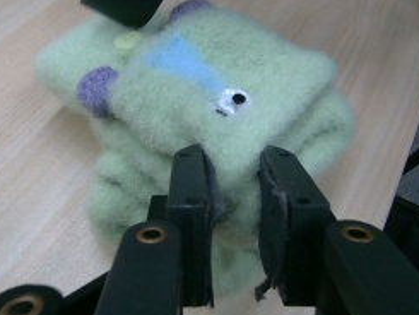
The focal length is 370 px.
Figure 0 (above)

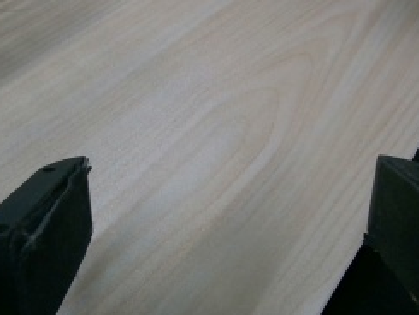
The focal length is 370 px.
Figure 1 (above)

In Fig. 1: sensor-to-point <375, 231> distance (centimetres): 9
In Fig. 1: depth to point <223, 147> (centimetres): 14
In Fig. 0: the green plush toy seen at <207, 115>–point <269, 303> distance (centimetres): 7
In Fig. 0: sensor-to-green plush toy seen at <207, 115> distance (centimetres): 9
